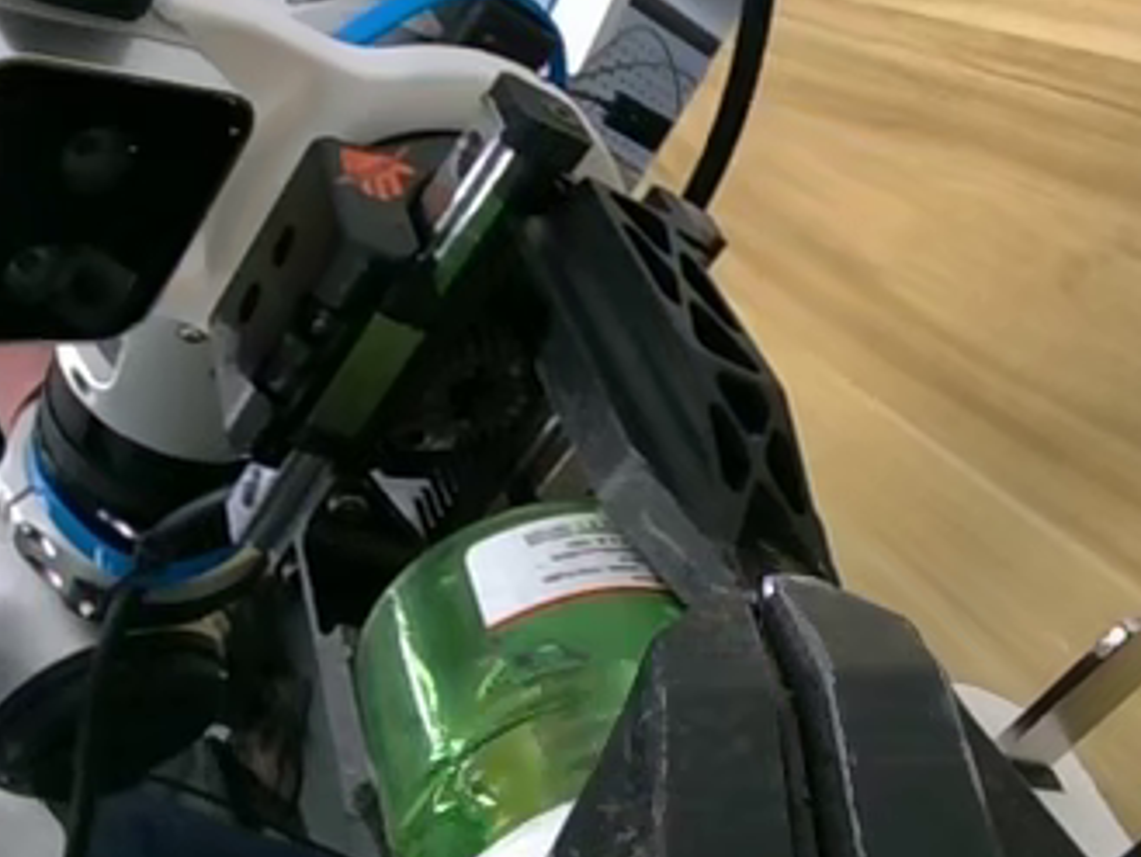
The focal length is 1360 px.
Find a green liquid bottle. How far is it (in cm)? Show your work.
Location: (501, 650)
Edges: (373, 766), (646, 569)
Size in the image = √((646 - 373)² + (766 - 569)²) = 337 px
True size ≈ 3.6 cm
Distance from the camera = focal length · true size / size in the image = 1360 · 3.6 / 337 = 14.5 cm
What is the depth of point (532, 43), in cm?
22.3
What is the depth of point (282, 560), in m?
0.193
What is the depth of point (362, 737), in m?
0.160
